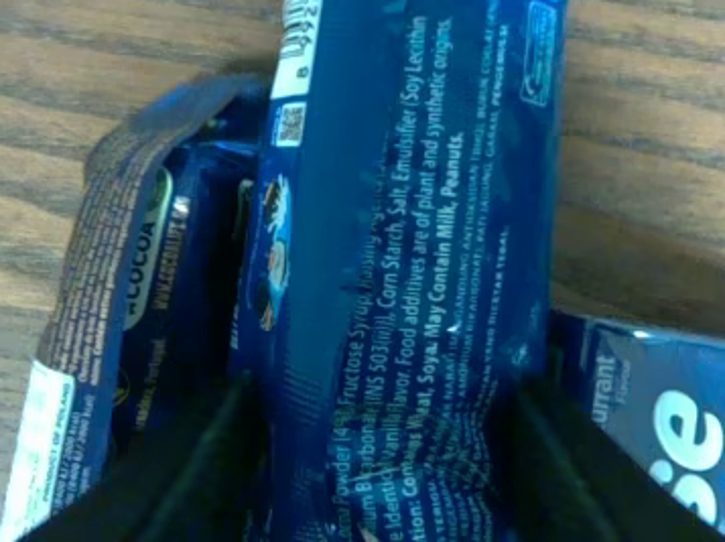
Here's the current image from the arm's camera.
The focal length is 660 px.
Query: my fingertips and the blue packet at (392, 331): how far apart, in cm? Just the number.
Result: 2.1
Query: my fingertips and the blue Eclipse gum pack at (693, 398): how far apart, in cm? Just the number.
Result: 4.8
